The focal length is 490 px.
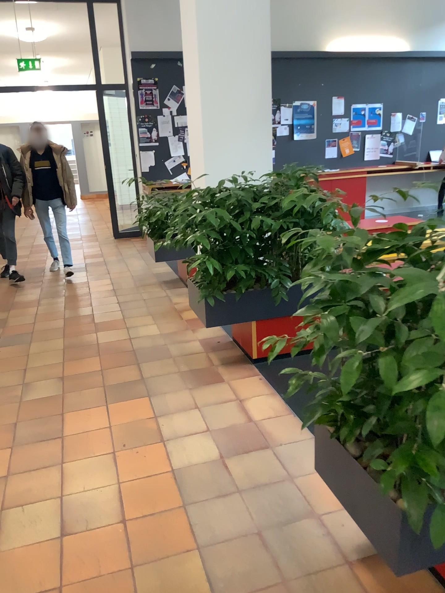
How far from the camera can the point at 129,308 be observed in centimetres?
459

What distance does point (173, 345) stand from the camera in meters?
3.74

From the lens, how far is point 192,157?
398 centimetres

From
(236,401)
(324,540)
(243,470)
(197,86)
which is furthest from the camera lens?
(197,86)

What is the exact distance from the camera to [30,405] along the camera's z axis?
2973 mm

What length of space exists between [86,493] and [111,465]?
8.2 inches

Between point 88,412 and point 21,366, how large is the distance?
3.13 ft

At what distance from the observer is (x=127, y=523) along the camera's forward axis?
6.59 ft

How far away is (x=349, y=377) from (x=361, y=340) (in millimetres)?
110

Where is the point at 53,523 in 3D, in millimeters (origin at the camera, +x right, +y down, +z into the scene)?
(-693, 962, 2029)

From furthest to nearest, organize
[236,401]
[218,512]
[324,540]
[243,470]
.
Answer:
[236,401], [243,470], [218,512], [324,540]

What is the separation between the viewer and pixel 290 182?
330cm

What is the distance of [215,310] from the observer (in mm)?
3311

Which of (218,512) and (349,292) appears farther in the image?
(218,512)

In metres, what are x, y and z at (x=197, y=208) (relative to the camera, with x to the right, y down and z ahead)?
(-0.16, -0.53, 3.18)

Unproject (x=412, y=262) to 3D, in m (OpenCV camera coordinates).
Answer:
(0.53, -0.08, 1.37)

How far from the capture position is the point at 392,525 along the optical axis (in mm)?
1354

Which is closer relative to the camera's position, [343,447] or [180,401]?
[343,447]

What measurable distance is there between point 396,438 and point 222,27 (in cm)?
337

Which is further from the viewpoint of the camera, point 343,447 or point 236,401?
point 236,401

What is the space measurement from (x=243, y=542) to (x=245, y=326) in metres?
1.67

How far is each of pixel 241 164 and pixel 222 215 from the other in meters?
1.12

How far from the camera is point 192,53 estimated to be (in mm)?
3697
